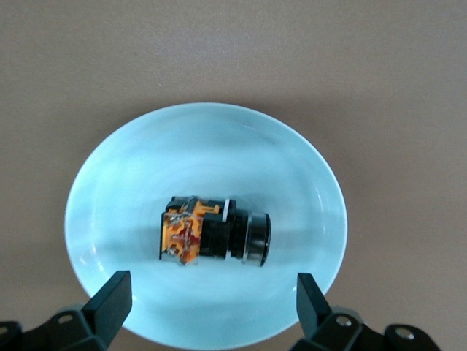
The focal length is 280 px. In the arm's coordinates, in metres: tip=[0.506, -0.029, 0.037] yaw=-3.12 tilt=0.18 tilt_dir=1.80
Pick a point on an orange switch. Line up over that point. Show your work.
Orange switch: at (211, 237)
Going straight down, the gripper lands at: (217, 261)
Gap right in the picture: about -0.003 m
Gap up in the picture: about 0.018 m
Picture right, in the arm's axes = (cos(yaw), sin(yaw)) = (cos(-3.12), sin(-3.12)) = (-1.000, -0.022)
Picture up, in the arm's axes = (-sin(yaw), cos(yaw)) = (0.022, -1.000)
Move = gap right * picture right + gap up * picture up = -0.003 * (-1.000, -0.022) + 0.018 * (0.022, -1.000) = (0.003, -0.018) m
Target = tip + move = (0.506, -0.029) + (0.003, -0.018) = (0.509, -0.047) m
Length of the move = sqrt(0.003^2 + (-0.018)^2) = 0.018 m
Lined up before moving (within 0.02 m)? 0.018 < 0.02, so yes
